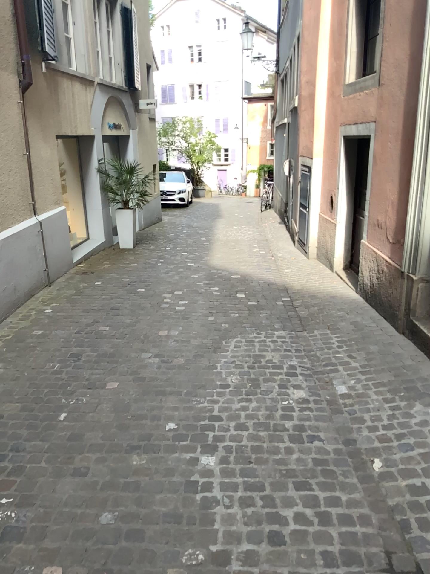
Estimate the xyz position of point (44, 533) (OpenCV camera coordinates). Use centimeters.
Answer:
(-71, 106, 199)

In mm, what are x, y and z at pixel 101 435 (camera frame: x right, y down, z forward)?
(-640, 871, 2684)

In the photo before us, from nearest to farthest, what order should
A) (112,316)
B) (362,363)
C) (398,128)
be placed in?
(362,363) → (398,128) → (112,316)

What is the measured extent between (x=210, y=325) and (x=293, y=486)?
231cm

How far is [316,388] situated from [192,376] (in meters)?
0.87

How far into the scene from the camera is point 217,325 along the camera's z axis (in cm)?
447

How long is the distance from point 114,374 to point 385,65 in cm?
327

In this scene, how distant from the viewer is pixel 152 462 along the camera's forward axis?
2459mm

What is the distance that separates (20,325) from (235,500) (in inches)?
117

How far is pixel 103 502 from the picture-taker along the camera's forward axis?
7.13 feet

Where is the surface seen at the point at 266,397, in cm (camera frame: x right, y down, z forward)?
(35, 76, 313)

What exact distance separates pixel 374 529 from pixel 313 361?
1.70 metres

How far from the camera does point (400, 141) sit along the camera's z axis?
3.83 metres

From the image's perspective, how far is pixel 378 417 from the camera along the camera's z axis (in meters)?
2.83

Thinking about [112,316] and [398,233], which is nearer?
[398,233]

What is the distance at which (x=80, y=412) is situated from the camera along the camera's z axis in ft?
9.57

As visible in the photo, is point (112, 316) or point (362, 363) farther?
point (112, 316)

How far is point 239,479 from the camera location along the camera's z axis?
7.62 feet

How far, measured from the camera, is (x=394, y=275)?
156 inches

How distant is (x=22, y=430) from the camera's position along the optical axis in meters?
2.73

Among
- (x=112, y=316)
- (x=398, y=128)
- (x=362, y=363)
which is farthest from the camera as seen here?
(x=112, y=316)

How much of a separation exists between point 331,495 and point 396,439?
616mm
